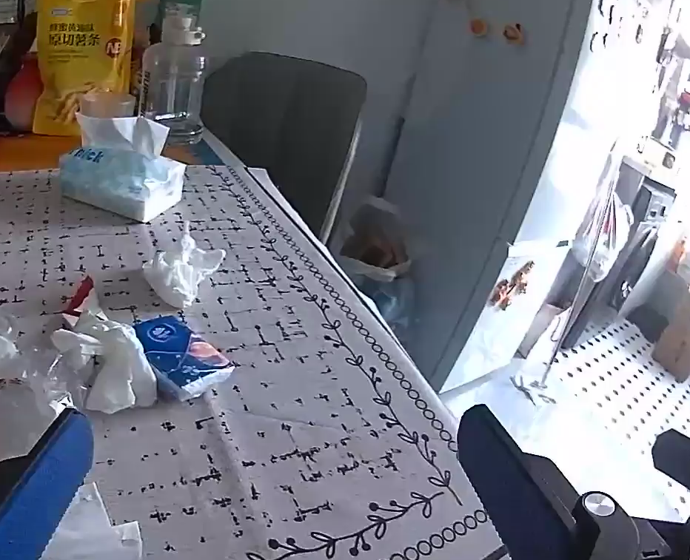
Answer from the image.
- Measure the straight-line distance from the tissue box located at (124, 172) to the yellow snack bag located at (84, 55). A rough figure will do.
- 36 centimeters
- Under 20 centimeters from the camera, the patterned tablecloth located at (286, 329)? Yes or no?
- No
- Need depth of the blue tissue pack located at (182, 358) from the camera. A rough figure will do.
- 30 centimeters
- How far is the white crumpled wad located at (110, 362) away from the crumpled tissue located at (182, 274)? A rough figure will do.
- 13 centimeters
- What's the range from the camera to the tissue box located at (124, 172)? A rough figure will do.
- 47 centimeters
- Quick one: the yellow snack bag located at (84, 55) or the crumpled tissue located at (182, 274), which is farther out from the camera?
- The yellow snack bag
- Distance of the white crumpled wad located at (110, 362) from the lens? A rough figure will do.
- 26 centimeters
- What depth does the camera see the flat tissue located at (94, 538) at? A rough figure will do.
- 16 centimeters
